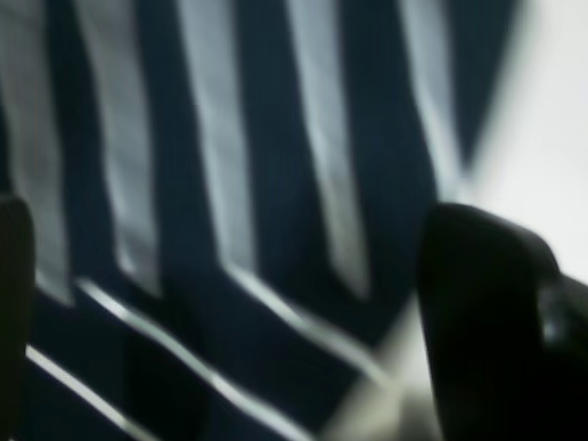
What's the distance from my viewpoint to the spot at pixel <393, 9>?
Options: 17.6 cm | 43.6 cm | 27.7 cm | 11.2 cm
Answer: 17.6 cm
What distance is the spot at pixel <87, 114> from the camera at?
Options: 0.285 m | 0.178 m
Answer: 0.178 m
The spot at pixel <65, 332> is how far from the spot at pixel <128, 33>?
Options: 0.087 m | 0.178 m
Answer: 0.087 m
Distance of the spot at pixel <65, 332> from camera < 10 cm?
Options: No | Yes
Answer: No
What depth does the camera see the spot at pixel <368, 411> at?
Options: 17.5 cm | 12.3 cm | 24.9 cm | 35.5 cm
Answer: 17.5 cm
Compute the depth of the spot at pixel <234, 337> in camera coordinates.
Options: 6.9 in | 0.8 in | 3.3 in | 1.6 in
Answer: 6.9 in
